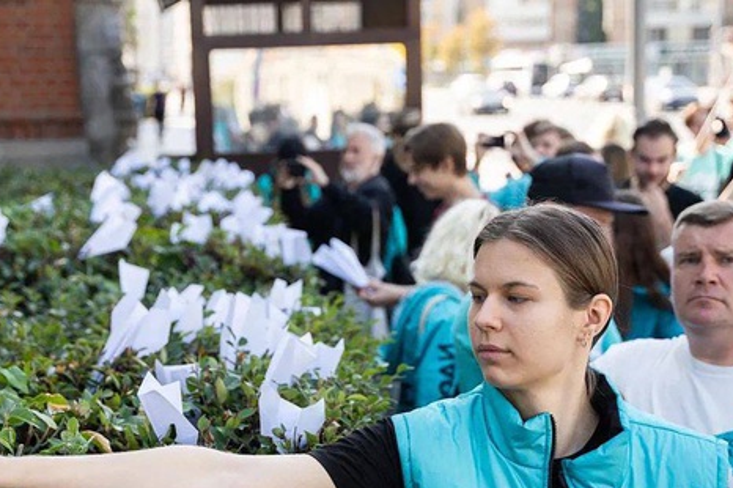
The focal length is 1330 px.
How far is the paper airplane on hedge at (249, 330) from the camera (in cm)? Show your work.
Edge pixels: (232, 295), (232, 366)
Actual size ≈ 19.3 cm
Size in pixels = 366 - 295 = 71 px
Depth = focal length · actual size / size in pixels = 1330 · 19.3 / 71 = 361.5 cm
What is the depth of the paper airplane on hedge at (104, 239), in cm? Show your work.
Edge pixels: (125, 215), (86, 259)
Actual size ≈ 23.4 cm
Size in pixels = √((125 - 86)² + (259 - 215)²) = 59 px
Depth = focal length · actual size / size in pixels = 1330 · 23.4 / 59 = 527.5 cm
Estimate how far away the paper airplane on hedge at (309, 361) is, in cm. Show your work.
Edge pixels: (270, 360), (340, 360)
Actual size ≈ 16.9 cm
Size in pixels = 340 - 270 = 70 px
Depth = focal length · actual size / size in pixels = 1330 · 16.9 / 70 = 321.1 cm
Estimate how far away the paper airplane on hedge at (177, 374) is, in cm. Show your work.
Edge pixels: (154, 370), (198, 373)
Actual size ≈ 10.6 cm
Size in pixels = √((198 - 154)² + (373 - 370)²) = 44 px
Depth = focal length · actual size / size in pixels = 1330 · 10.6 / 44 = 320.4 cm
